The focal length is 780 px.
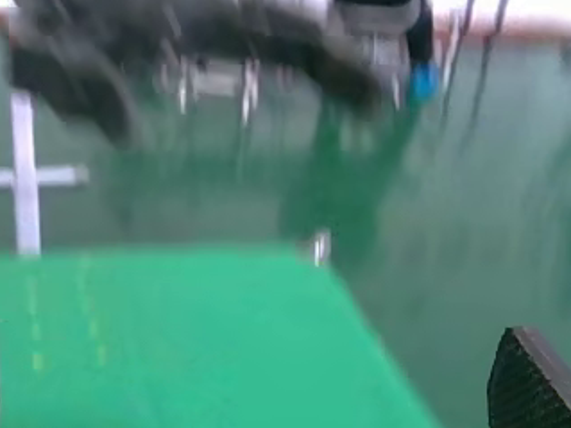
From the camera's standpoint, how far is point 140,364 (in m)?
1.064

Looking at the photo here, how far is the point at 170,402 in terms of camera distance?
3.261 ft

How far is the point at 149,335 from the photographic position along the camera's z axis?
1.123m

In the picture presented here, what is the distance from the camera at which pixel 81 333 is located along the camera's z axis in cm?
112.4

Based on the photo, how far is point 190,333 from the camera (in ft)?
3.718

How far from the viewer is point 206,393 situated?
101.8 centimetres

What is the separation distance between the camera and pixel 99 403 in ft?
3.238
